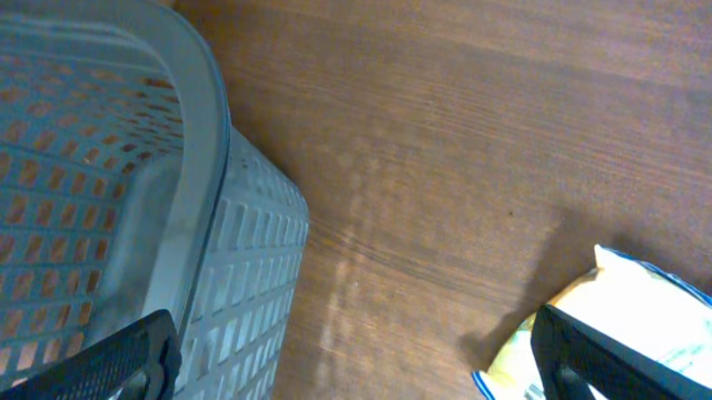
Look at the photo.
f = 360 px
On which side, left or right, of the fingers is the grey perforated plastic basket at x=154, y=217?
Left
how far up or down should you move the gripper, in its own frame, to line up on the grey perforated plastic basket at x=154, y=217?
137 mm down
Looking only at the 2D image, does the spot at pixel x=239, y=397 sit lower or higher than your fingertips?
Lower
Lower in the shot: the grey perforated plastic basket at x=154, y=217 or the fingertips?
The fingertips
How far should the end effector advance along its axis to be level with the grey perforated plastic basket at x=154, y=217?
Approximately 310 mm
